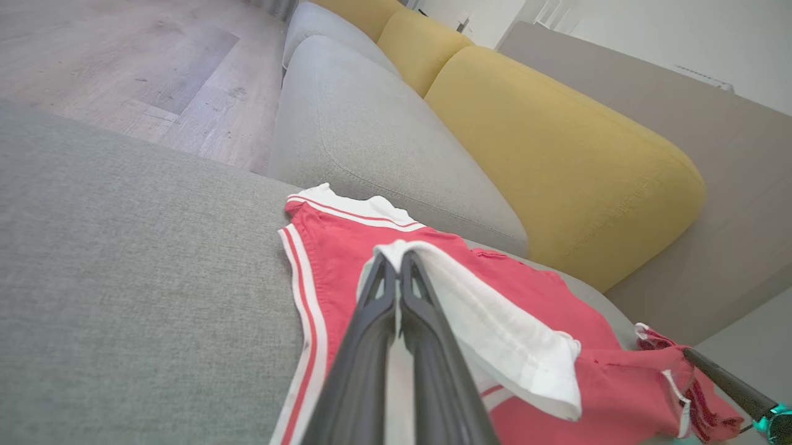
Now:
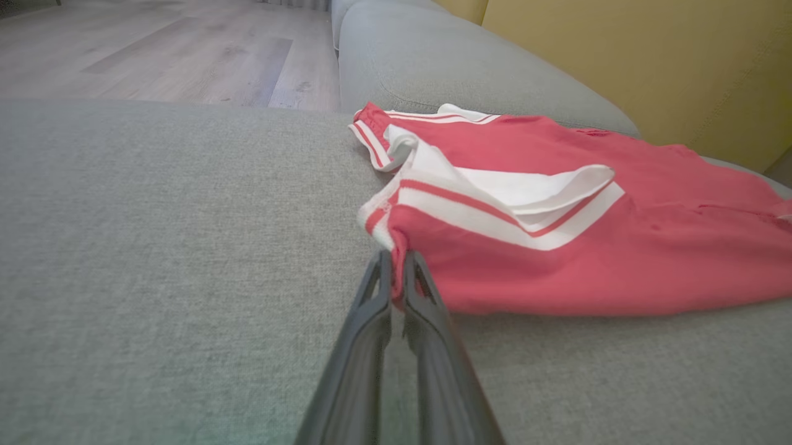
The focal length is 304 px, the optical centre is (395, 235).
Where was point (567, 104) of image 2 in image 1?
[479, 205]
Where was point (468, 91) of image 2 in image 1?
[400, 174]
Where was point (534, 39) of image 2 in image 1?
[464, 129]
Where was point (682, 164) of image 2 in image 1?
[553, 296]
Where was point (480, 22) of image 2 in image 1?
[423, 95]
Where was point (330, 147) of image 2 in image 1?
[252, 247]
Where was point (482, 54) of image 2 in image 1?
[419, 136]
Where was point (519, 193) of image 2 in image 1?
hidden
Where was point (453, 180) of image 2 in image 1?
hidden
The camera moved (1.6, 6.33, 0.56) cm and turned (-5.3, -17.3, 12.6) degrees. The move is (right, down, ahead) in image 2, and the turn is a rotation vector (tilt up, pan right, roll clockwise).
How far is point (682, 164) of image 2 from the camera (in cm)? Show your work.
In image 1: (553, 296)
Lens distortion: too large to triangulate
Depth ≈ 30.6 cm
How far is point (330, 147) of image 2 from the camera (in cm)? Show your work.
In image 1: (252, 247)
Lens distortion: small
Corrected for the turn = (252, 247) rotated by (5.3, 17.3, -12.6) degrees = (355, 238)
Shift in y = 238 - 147 = 91 px
Pixels from centre = 238 - 235 = 3 px
Depth = (focal length * move down - pixels from centre * move ahead) / shift = (304 * 6.33 - 3 * 0.56) / 91 = (1924.32 - 1.68) / 91 = 1922.64 / 91 = 21.1 cm
